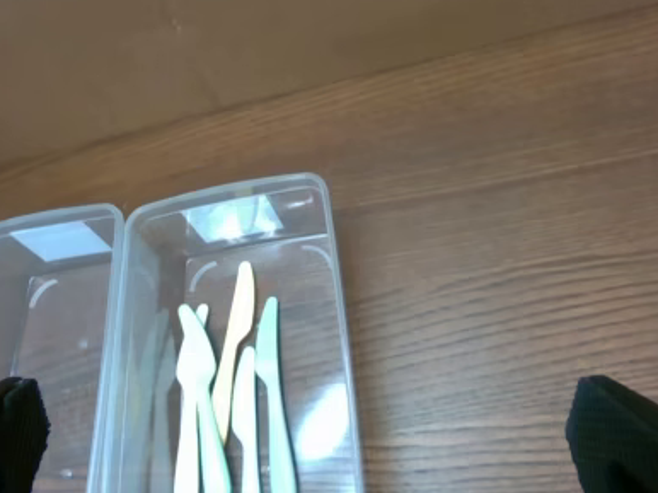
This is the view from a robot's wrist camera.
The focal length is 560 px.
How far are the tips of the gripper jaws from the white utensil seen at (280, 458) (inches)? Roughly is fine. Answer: 16 inches
